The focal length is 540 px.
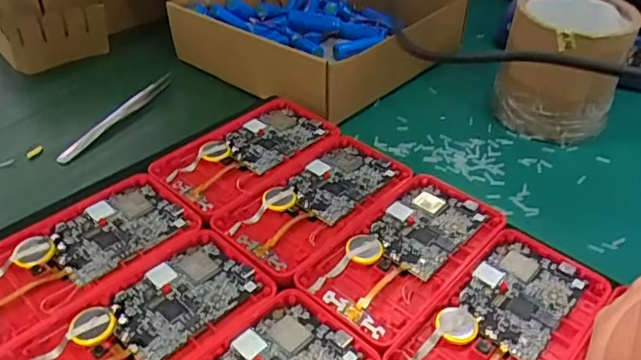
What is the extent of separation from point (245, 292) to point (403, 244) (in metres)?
0.09

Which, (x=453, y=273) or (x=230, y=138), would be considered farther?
(x=230, y=138)

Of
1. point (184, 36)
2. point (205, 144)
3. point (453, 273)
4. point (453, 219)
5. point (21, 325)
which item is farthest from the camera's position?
point (184, 36)

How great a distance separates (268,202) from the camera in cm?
32.2

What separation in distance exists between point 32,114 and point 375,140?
27.7 centimetres

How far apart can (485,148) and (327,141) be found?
0.12 meters

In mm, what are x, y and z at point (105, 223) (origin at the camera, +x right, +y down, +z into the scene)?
(-120, 24, 303)

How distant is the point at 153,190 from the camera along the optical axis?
32.5 cm

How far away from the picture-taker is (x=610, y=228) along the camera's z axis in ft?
1.29

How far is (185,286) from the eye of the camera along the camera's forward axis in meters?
0.27

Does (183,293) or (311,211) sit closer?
(183,293)

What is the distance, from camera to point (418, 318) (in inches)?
10.12

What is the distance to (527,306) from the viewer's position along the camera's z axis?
26.9 cm

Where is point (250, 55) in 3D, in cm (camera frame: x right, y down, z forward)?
(-5.5, -9.8, 42.7)

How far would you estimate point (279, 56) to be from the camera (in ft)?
1.34

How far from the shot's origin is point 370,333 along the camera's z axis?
258 mm

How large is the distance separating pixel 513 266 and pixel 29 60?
440 mm

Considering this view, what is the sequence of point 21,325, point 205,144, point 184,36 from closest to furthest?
point 21,325, point 205,144, point 184,36

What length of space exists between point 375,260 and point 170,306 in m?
0.11

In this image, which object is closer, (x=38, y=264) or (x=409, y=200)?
(x=38, y=264)

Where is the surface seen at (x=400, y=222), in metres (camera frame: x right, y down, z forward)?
(0.046, 0.025, 0.315)

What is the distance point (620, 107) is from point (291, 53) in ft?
0.80

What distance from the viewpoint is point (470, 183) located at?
37.6 centimetres
